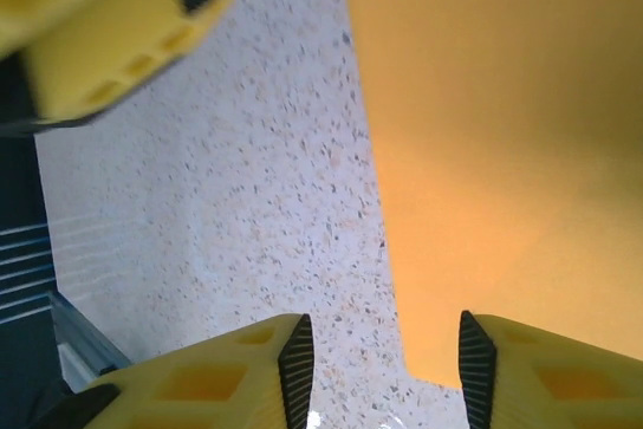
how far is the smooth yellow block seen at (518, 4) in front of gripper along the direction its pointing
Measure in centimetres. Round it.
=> 7 cm
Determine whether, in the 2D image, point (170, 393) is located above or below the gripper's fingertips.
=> below
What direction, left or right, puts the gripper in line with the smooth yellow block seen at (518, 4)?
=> right
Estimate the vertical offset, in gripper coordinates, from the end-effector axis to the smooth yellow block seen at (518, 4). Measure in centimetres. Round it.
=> 6 cm up
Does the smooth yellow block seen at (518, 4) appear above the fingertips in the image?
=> yes
